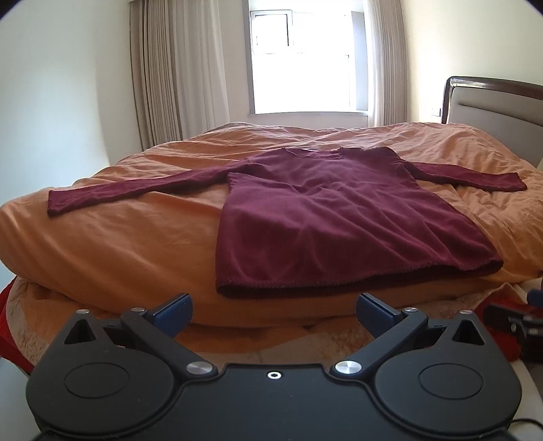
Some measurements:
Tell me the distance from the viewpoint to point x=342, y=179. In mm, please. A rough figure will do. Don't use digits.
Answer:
Five hundred two millimetres.
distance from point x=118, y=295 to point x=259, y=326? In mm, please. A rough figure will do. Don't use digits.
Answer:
One hundred eighty-one millimetres.
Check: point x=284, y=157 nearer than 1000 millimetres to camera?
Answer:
Yep.
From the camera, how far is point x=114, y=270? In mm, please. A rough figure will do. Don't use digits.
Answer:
Two hundred seventy-seven millimetres.
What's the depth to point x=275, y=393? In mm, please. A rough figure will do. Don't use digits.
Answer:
Fifty-two millimetres.
